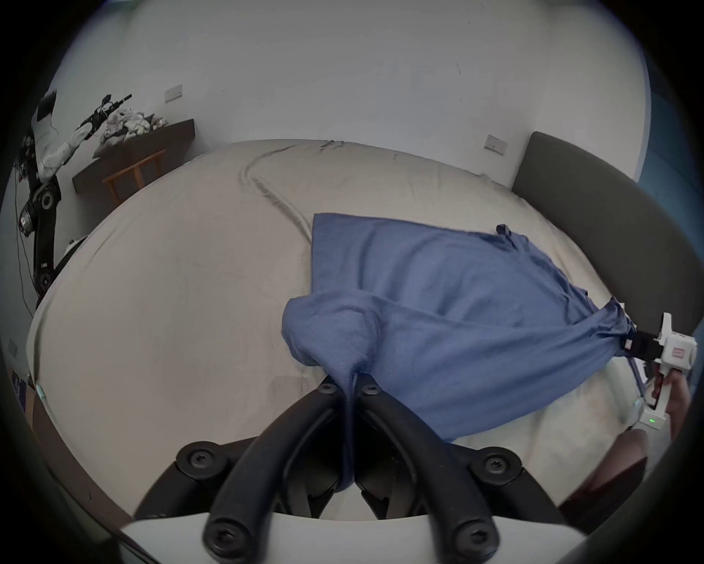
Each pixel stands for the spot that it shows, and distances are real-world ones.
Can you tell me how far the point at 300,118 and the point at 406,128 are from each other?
2.020 feet

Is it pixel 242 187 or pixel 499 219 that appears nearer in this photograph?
pixel 242 187

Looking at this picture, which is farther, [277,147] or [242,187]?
[277,147]

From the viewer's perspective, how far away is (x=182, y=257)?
0.904 ft

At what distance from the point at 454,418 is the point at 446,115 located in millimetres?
1409

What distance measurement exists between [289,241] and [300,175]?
34.5 centimetres

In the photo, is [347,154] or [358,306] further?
[347,154]

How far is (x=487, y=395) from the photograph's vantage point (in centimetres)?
15.1

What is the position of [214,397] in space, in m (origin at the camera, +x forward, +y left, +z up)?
(0.155, 0.135, -0.111)

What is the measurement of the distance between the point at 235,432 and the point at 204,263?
0.248 metres

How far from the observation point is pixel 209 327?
20.5 cm

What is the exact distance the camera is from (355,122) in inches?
38.10

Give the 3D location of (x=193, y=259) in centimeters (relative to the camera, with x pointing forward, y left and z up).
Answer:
(27.5, 25.8, 3.8)

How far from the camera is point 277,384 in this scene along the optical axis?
17.8 cm

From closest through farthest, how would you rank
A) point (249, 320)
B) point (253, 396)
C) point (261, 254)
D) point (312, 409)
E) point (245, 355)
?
point (312, 409), point (253, 396), point (245, 355), point (249, 320), point (261, 254)

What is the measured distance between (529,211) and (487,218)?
59.9 centimetres

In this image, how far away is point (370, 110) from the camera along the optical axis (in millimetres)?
914

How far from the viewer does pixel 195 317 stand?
0.210 meters

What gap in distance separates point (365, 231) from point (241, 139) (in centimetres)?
127.3

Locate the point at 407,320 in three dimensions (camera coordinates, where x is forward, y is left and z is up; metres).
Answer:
(0.205, -0.056, -0.038)

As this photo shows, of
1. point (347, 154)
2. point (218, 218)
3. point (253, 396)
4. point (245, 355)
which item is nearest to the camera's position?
point (253, 396)

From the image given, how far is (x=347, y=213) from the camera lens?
0.417 meters

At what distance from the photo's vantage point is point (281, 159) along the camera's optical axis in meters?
0.691
